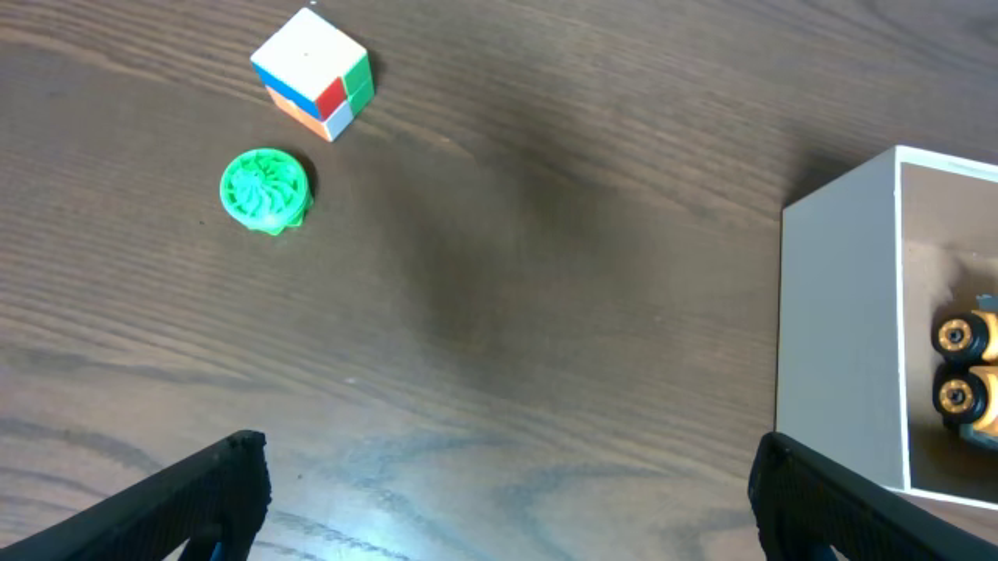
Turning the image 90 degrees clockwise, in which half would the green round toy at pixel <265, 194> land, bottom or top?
Top.
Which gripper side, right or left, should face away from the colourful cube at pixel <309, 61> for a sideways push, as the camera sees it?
Right.
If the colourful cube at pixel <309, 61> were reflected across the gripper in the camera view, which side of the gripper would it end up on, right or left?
Right.
